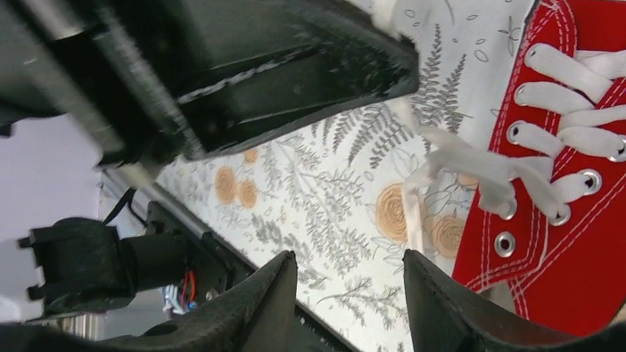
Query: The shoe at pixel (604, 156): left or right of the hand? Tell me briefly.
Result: Horizontally, the shoe at pixel (604, 156) is offset from the gripper to the right.
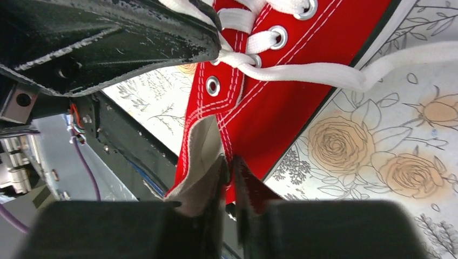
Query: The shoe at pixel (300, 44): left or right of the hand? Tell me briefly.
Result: Horizontally, the shoe at pixel (300, 44) is offset from the gripper to the right.
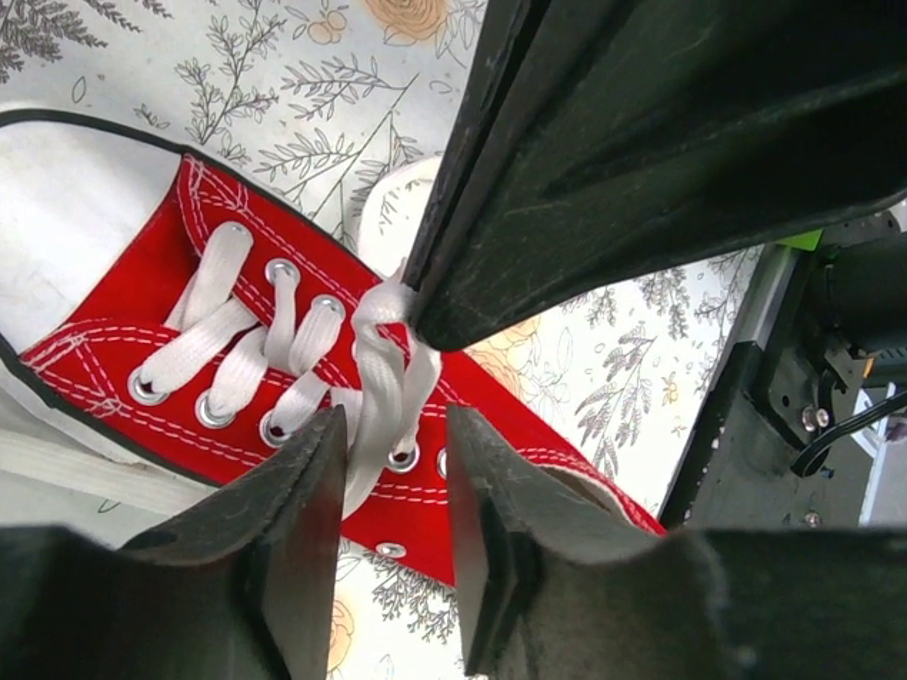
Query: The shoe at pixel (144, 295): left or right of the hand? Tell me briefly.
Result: Horizontally, the shoe at pixel (144, 295) is offset from the gripper to the left.
